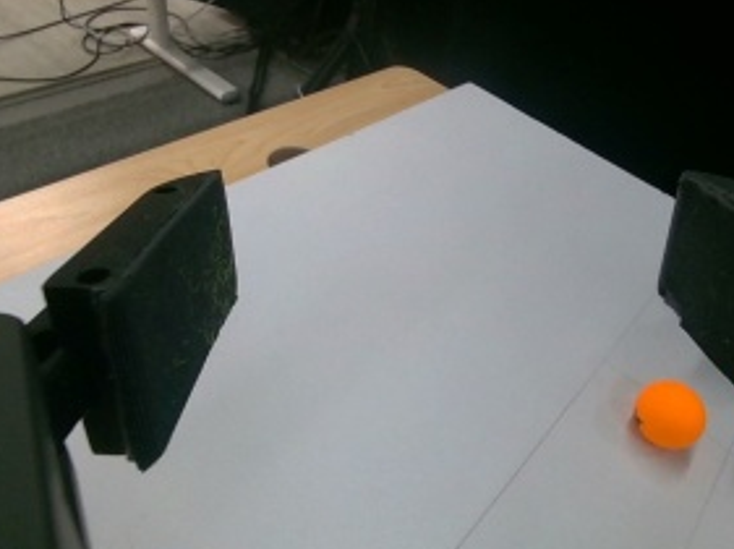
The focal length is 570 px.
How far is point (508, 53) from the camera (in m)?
1.48
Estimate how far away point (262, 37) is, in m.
2.00
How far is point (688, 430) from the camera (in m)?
0.32
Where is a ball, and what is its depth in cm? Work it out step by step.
Pixel: (672, 414)
Endpoints: (633, 416), (706, 416)
Span in pixels = 706 − 633 = 73 px
Actual span ≈ 4.0 cm
Distance = focal length × actual span / span in pixels = 570 × 4.0 / 73 = 31.2 cm
